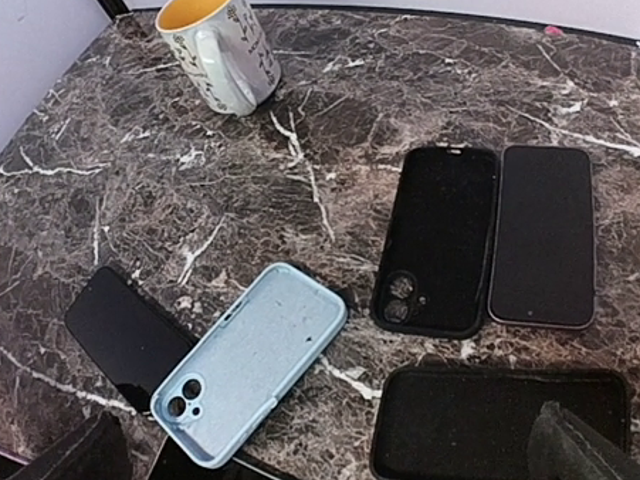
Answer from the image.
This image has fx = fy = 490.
Given the gripper's current pointing direction, how far ahead of the fingertips is the case @ (220,392)? Answer in a sentence.
Answer:
Along the gripper's pointing direction, the case @ (220,392) lies ahead of the fingertips by 16.2 cm.
Calculate the gripper-frame translation, excluding approach, that aligns the gripper with the mug. Answer in a sentence.
Answer:
Getting the TCP in line with the mug takes 10.6 cm left and 5.4 cm up.
Determine whether the case @ (220,392) is positioned to the right of the gripper in the frame.
Answer:
No.
How far do the fingertips need to slide left or right to match up with the black phone @ (542,281)? Answer in a sentence.
Answer:
The sideways correction needed to align the end effector with the black phone @ (542,281) is 13.8 cm right.
